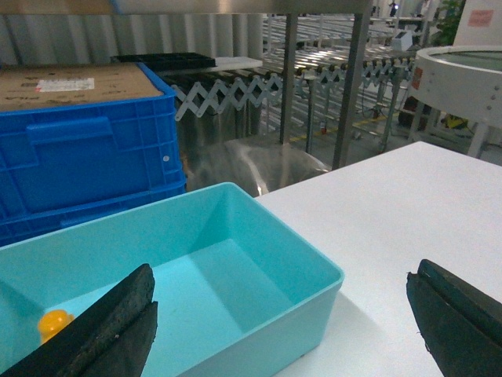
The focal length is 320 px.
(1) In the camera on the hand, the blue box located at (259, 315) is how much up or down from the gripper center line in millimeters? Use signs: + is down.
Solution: 246
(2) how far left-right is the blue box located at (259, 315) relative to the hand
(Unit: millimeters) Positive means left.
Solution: 5
